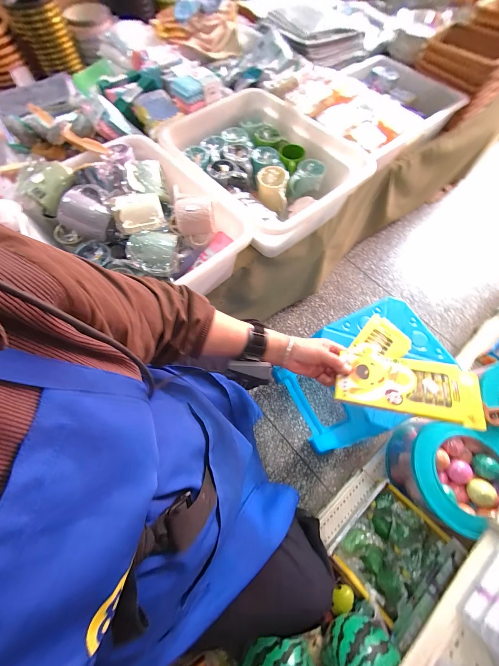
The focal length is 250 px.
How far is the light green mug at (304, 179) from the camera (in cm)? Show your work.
Edge pixels: (306, 159), (306, 196)
Actual size ≈ 11.4 cm
Size in pixels = 196 - 159 = 37 px
Depth = focal length · actual size / size in pixels = 250 · 11.4 / 37 = 77.0 cm
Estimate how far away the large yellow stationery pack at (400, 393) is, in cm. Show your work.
Edge pixels: (336, 380), (484, 412)
Actual size ≈ 23.5 cm
Size in pixels = √((484 - 336)² + (412 - 380)²) = 151 px
Depth = focal length · actual size / size in pixels = 250 · 23.5 / 151 = 38.9 cm
